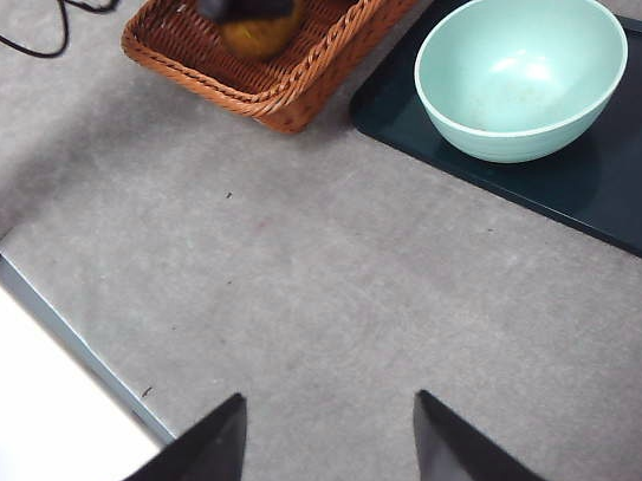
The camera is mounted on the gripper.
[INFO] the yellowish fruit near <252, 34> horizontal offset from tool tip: Left: 59mm
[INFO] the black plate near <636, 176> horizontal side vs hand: Right
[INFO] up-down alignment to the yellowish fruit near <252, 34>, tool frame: Up: 101mm
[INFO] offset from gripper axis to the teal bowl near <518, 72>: Right: 134mm, then up: 73mm
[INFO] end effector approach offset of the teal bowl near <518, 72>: 302mm
